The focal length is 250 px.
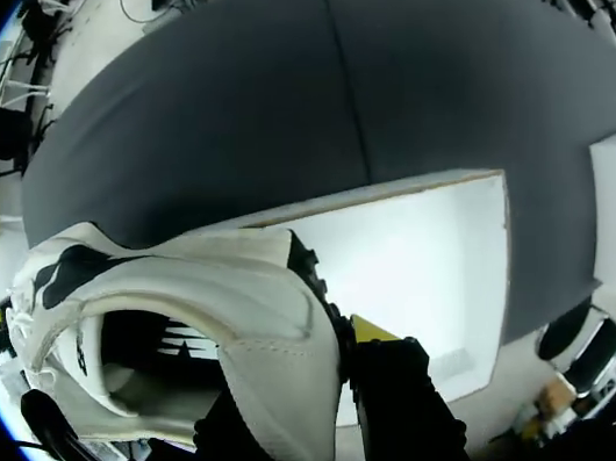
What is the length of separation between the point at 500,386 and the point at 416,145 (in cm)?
54.6

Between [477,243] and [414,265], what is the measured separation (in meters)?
0.088

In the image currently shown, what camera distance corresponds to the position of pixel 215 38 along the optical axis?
256mm

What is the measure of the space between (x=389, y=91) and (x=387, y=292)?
0.851 ft

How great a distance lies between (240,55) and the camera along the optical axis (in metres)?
0.260

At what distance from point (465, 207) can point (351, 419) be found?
0.317 metres

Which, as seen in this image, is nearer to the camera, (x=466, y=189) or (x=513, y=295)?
(x=466, y=189)

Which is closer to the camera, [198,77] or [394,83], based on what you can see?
[394,83]

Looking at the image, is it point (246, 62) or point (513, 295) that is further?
point (513, 295)

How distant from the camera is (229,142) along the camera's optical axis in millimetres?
289

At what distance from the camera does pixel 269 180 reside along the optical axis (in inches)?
11.60

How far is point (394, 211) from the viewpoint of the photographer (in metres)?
0.284

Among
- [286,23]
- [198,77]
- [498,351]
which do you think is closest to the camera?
[498,351]

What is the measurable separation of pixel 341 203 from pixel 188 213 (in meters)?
0.226

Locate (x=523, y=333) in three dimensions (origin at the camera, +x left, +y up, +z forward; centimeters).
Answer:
(-40.3, -20.6, 30.1)

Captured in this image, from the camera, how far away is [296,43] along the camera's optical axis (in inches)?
9.85

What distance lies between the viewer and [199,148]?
0.968 feet

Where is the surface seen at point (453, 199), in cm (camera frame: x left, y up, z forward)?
(-18.4, 3.9, 27.0)

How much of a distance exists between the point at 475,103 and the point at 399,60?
0.119 metres

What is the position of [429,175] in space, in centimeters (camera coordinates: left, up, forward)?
(-13.9, 6.3, 25.3)

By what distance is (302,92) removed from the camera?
265mm

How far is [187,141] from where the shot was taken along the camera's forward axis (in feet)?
0.966

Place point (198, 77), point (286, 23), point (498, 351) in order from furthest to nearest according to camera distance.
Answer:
point (198, 77), point (286, 23), point (498, 351)
